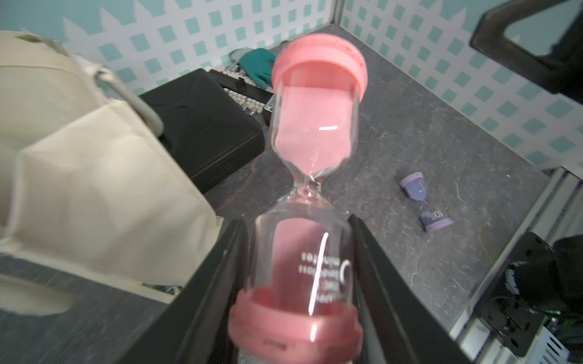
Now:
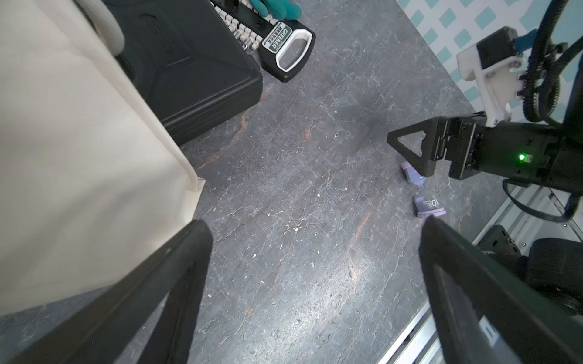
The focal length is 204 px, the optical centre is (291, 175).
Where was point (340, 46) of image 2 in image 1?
hidden
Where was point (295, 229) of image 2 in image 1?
hidden
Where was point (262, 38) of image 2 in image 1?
[264, 104]
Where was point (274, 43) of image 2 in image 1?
[273, 106]
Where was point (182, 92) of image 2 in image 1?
[204, 153]
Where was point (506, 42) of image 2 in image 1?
moved
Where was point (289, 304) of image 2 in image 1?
hidden
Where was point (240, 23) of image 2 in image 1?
[247, 97]
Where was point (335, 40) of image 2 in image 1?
hidden
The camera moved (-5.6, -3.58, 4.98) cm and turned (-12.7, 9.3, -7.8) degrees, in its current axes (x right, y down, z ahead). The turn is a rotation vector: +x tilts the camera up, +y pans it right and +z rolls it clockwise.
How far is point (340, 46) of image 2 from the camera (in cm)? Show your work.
Same point in image 1: hidden, so can't triangulate
Depth by eye ≈ 44.1 cm
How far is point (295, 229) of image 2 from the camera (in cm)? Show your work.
Same point in image 1: hidden, so can't triangulate
Depth by eye ≈ 32.4 cm
